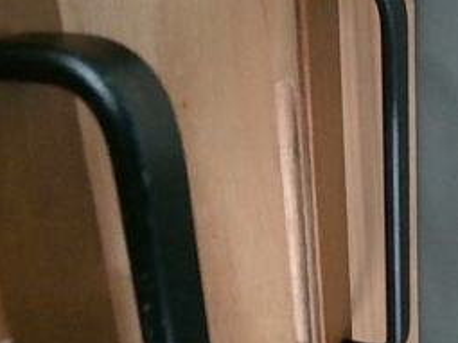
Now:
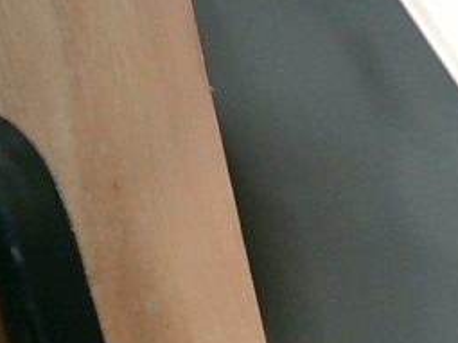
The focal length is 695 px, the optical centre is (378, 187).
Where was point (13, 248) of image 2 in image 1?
on the gripper
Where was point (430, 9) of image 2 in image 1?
out of view
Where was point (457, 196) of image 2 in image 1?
out of view
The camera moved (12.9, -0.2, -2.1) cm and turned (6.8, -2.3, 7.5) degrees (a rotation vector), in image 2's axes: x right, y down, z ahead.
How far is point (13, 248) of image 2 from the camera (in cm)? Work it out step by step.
In image 1: it moves with the camera, so can't triangulate
Depth by eye: about 10.1 cm
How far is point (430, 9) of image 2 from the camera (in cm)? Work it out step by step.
In image 1: out of view, so can't triangulate
Depth by eye: about 34.2 cm
